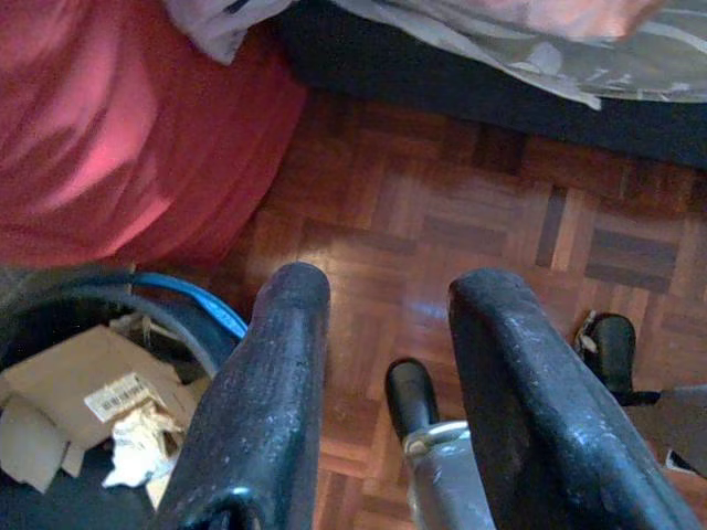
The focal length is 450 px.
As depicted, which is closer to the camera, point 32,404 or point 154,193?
point 154,193

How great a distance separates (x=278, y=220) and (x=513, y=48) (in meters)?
0.413

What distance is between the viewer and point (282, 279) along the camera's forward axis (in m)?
0.093

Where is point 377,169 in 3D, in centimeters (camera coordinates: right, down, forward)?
(2.8, -14.7, 67.9)

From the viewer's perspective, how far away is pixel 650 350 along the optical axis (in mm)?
657

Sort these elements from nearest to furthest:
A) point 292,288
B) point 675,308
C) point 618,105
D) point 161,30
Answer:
point 292,288 < point 161,30 < point 618,105 < point 675,308

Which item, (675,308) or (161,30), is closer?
(161,30)

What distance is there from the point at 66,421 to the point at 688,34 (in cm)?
73.7

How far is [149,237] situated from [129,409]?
243 mm

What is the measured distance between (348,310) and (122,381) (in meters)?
0.318

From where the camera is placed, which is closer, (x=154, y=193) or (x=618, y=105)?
(x=154, y=193)

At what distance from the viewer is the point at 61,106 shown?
0.954 ft

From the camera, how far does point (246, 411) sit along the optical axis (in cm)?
5.8

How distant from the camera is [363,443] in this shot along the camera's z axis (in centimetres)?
68.3

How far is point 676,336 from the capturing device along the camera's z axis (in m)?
0.655

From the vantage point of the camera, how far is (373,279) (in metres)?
0.681

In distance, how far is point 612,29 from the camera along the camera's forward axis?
11.22 inches

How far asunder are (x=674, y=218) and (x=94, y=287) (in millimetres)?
774

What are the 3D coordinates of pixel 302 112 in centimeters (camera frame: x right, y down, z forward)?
(-8.7, -23.6, 68.0)

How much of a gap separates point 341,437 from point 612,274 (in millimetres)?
478

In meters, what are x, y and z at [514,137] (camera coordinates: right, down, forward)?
(0.234, -0.194, 0.669)

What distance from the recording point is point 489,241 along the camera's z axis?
0.671 m

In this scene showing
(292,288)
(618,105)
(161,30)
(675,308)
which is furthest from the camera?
(675,308)
